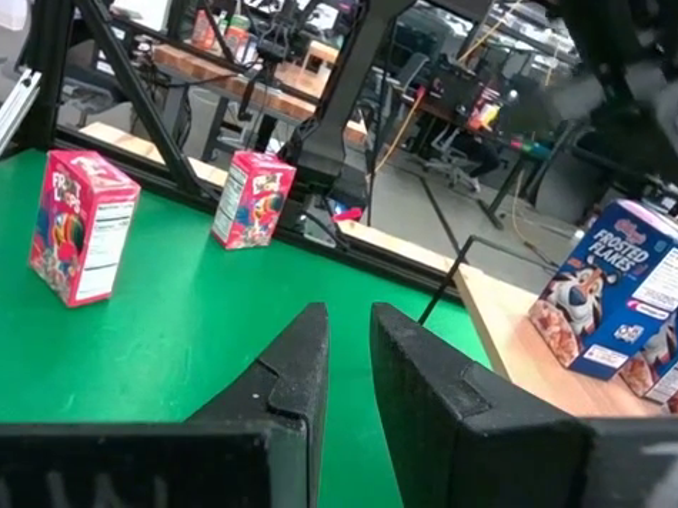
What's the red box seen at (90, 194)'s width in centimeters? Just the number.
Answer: 8.1
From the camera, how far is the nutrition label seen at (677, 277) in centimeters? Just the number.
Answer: 30.5
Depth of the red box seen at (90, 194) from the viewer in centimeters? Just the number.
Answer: 37.2
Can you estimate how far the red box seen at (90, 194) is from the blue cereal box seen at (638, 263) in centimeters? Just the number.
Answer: 41.4
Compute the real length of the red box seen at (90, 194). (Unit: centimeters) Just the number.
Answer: 13.8
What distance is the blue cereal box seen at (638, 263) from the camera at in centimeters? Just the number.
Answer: 32.2
